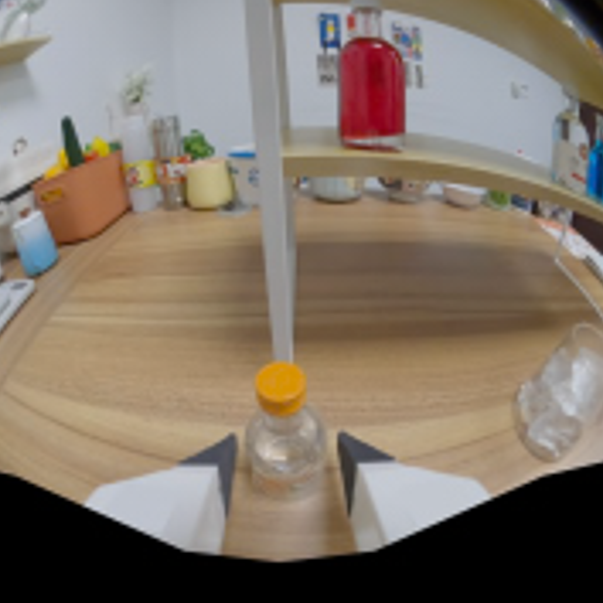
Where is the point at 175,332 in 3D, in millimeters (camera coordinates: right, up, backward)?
(-120, -30, -266)

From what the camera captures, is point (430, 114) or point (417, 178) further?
point (430, 114)

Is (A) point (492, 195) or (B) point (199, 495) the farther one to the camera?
(A) point (492, 195)

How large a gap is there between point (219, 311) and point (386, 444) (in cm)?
19.8

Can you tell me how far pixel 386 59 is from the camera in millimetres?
109

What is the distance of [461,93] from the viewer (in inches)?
56.71

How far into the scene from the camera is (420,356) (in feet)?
0.78

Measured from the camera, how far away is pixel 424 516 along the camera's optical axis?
0.06m

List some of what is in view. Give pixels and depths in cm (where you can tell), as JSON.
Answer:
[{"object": "clear plastic cup", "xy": [563, 393]}, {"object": "shelf", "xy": [461, 158]}, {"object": "wooden table", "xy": [410, 304], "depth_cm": 29.3}, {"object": "blue cup", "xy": [35, 243], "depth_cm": 34.3}, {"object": "orange cap", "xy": [281, 386], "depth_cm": 10.2}, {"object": "cactus", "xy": [73, 144], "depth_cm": 35.1}]

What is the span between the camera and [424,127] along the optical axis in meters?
1.64

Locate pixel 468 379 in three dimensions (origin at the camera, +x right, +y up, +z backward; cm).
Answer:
(13.9, -6.5, -21.2)

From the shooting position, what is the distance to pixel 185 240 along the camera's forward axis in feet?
1.41

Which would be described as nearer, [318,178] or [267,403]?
[267,403]

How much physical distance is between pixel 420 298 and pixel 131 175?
0.58 m

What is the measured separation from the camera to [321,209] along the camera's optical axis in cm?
51.3

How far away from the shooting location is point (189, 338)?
0.26 m

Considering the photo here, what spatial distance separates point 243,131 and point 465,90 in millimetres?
1609

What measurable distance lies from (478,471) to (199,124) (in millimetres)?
2105
